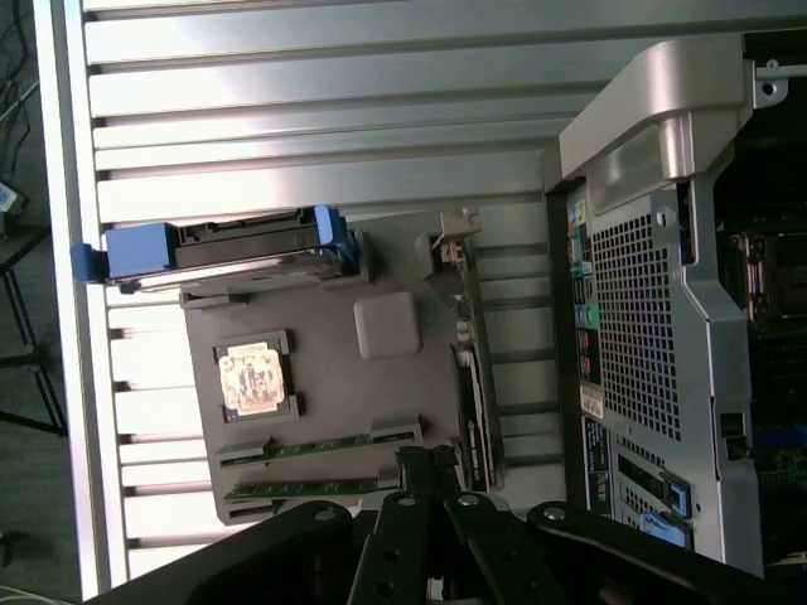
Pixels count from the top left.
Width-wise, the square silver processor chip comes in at 4.4 cm.
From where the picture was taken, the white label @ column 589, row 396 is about 34.0 cm away.
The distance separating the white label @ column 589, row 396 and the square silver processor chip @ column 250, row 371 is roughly 23.6 cm.
